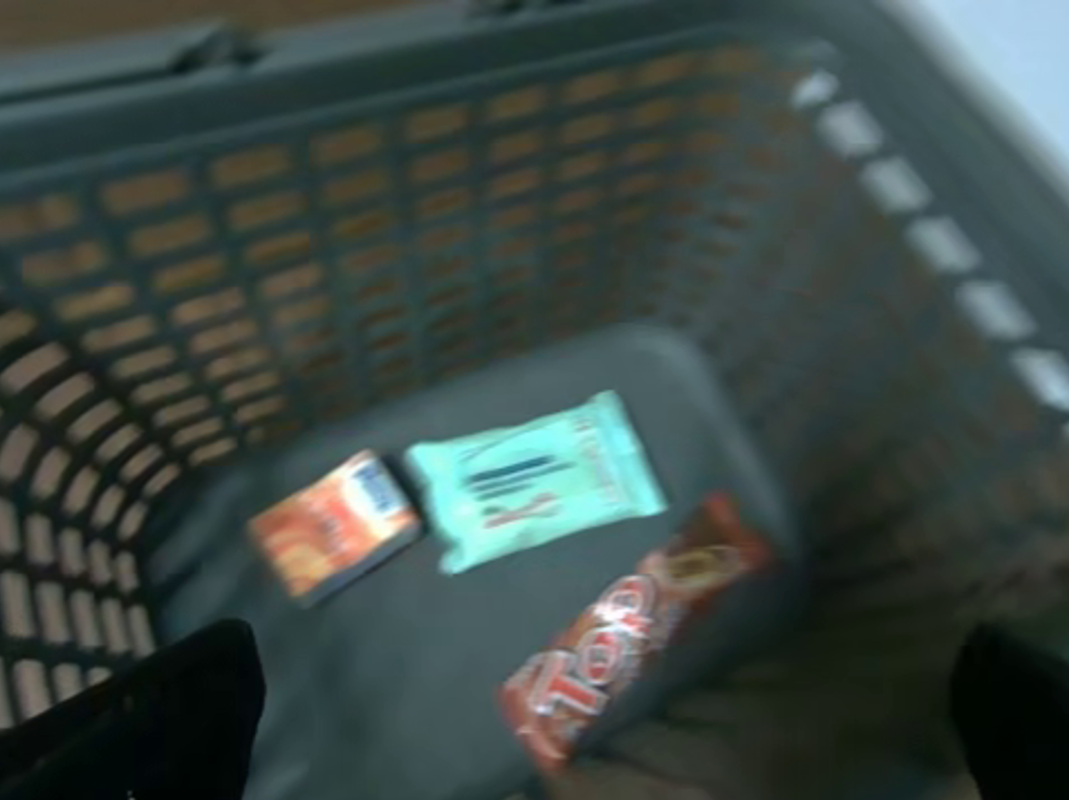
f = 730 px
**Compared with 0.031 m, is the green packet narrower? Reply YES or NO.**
NO

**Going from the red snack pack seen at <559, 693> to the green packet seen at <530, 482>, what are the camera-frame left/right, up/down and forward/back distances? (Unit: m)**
0.020 m to the left, 0.105 m up, 0.048 m forward

